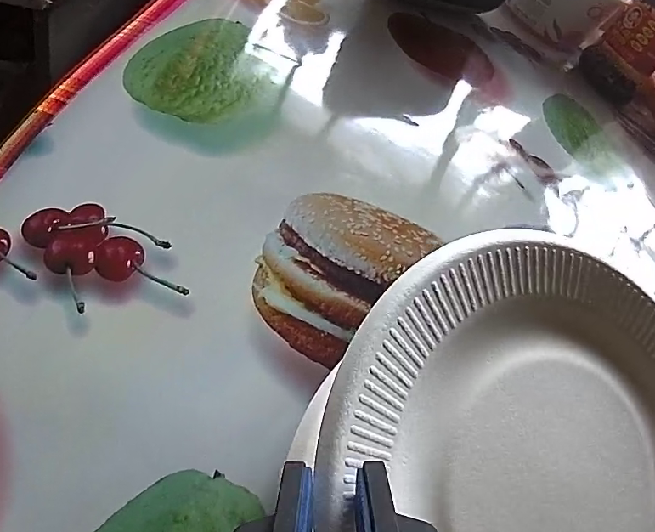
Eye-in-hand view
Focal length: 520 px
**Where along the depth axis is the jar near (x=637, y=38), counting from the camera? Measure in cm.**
36.7

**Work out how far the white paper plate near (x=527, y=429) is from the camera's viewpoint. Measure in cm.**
15.4

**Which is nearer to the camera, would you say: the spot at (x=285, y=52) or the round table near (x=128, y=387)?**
round table near (x=128, y=387)

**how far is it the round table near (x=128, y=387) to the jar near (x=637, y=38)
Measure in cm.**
46.2

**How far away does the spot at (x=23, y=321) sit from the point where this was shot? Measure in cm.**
15.3

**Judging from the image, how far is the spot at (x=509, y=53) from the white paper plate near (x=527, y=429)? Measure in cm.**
33.0

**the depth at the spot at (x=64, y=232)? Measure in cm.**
17.5

